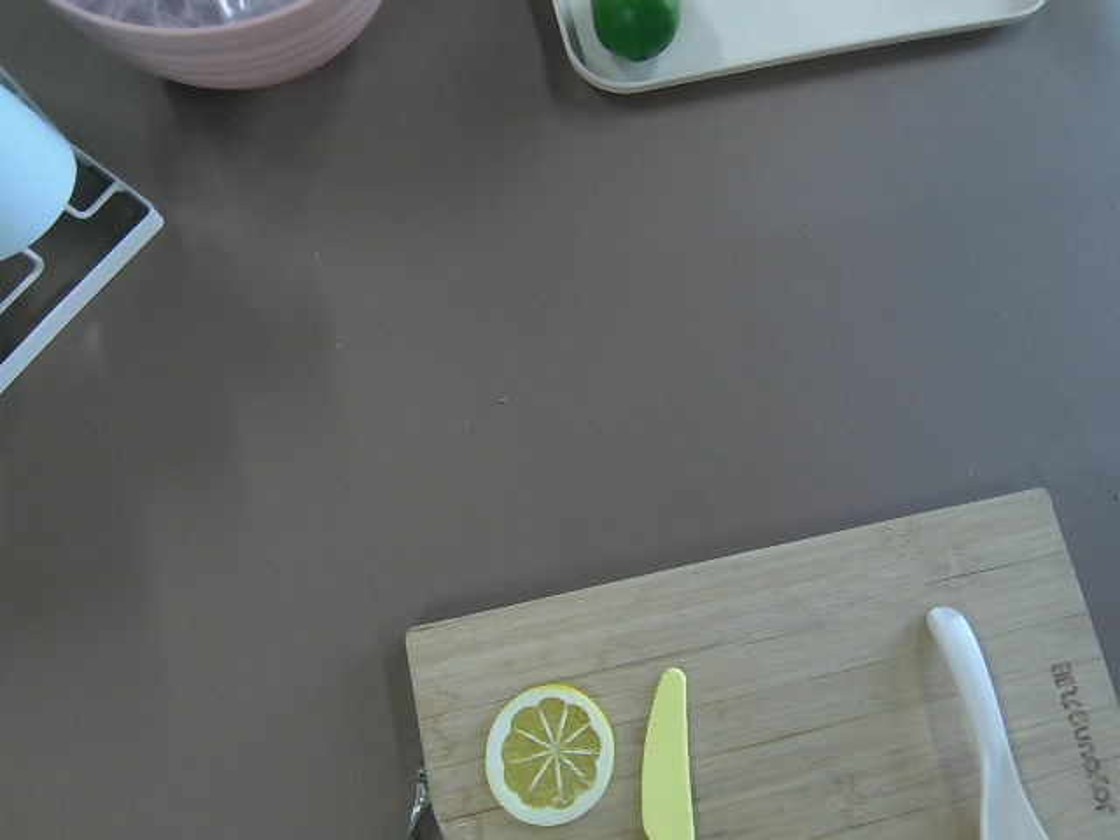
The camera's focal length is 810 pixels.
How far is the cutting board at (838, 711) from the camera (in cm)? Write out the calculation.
Actual size ≈ 32.5 cm
Edges: (431, 793), (1102, 659)
Size in pixels = √((1102 - 431)² + (793 - 659)²) = 684 px
Distance from the camera = focal length · actual size / size in pixels = 810 · 32.5 / 684 = 38.5 cm
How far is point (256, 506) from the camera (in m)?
0.40
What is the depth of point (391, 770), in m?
0.37
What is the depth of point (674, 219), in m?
0.45
